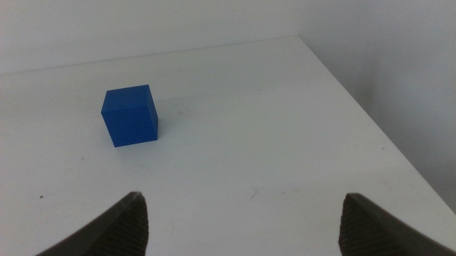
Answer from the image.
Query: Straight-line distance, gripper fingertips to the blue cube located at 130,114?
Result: I'd put it at 27 cm.
